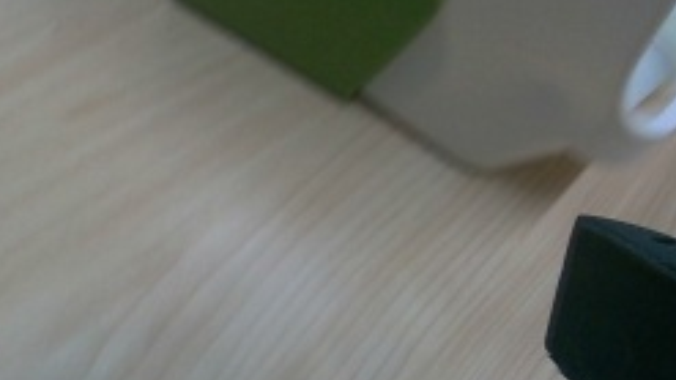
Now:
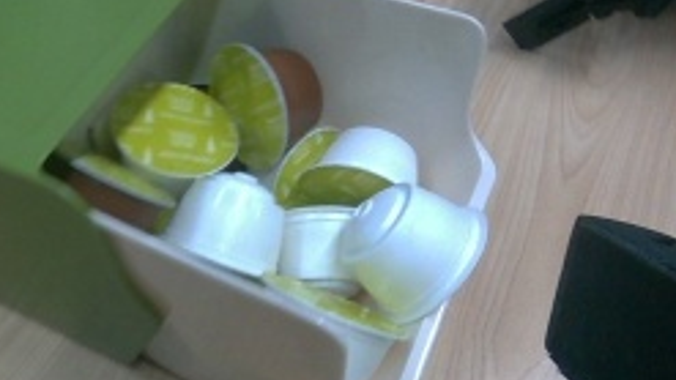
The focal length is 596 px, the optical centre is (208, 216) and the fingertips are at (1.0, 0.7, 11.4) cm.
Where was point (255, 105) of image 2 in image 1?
out of view
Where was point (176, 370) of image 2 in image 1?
[396, 107]
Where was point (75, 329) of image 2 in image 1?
[300, 56]
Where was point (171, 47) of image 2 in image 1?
out of view
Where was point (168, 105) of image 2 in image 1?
out of view
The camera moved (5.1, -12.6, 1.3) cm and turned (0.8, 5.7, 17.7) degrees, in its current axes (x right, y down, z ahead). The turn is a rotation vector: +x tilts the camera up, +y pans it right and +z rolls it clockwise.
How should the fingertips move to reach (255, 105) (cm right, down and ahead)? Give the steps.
Same point in image 1: out of view, so can't triangulate
Depth ~ 23.9 cm
Right of the camera = (x - centre x) * depth / focal length = (255 - 208) * 23.9 / 596 = 1.9 cm
Down from the camera = (y - centre y) * depth / focal length = (105 - 216) * 23.9 / 596 = -4.5 cm
Offset = (right, down, depth) - fingertips = (1.9, -4.5, 23.9) - (1.0, 0.7, 11.4) = (0.9, -5.2, 12.5) cm
Between the fingers? no
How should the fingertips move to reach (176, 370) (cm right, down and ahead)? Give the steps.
Same point in image 1: (396, 107)
Lens distortion: small
Corrected for the turn = (396, 107) rotated by (-0.8, -5.7, -17.7) degrees = (294, 76)
Parallax in y = 76 - 370 = -294 px
Pixels from centre = 76 - 216 = -140 px
Depth = (focal length * move down - pixels from centre * move ahead) / parallax = (596 * (-12.6) - (-140) * 1.3) / (-294) = (-7509.6 - (-182)) / (-294) = -7327.6 / (-294) = 24.9 cm
Right of the camera = (x - centre x) * depth / focal length = (176 - 208) * 24.9 / 596 = -1.3 cm
Down from the camera = (y - centre y) * depth / focal length = (370 - 216) * 24.9 / 596 = 6.4 cm
Offset = (right, down, depth) - fingertips = (-1.3, 6.4, 24.9) - (1.0, 0.7, 11.4) = (-2.3, 5.7, 13.5) cm
Between the fingers? no
